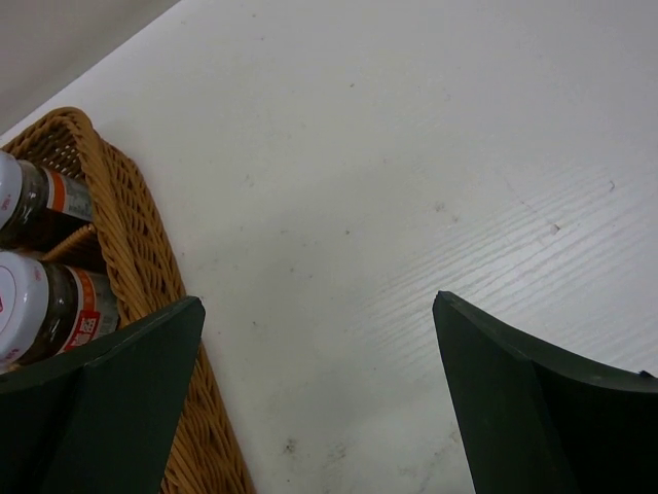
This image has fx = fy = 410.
How far forward along the approach axis does the white-capped jar @ (44,205) sit relative to the gripper's fingertips? -> About 11.1 centimetres.
Estimate how far the white-capped jar @ (44,205) sits to the left or right of the gripper tips. -> 18.1 centimetres to the left, roughly.
